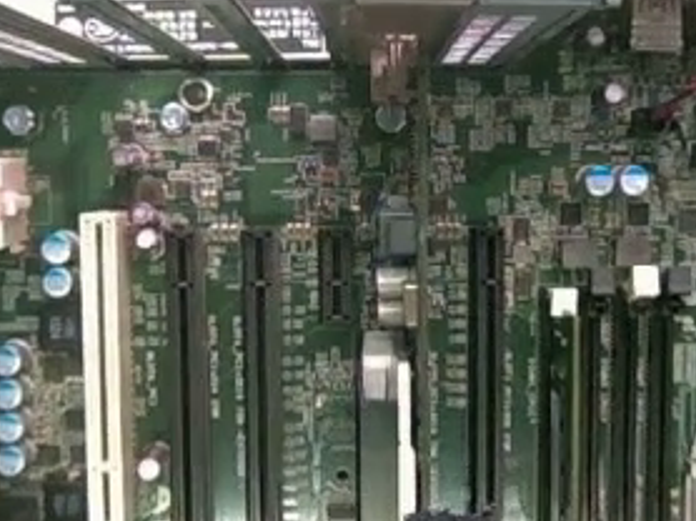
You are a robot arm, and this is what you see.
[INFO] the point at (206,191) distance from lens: 27 cm
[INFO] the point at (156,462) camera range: 27 cm
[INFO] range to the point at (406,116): 27 cm
